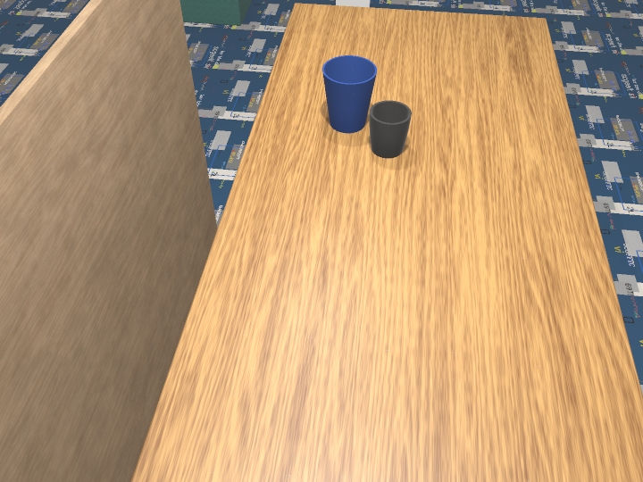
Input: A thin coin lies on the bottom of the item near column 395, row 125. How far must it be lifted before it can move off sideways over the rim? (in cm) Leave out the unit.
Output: 6.8
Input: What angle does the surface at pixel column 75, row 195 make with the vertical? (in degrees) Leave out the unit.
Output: 0
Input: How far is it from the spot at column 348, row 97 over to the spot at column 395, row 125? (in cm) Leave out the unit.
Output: 9.7
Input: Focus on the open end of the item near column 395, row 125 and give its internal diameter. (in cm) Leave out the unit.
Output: 5.9
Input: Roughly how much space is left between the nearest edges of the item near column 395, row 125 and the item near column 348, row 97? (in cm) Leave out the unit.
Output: 2.3
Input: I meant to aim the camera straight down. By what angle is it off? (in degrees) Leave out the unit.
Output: 44
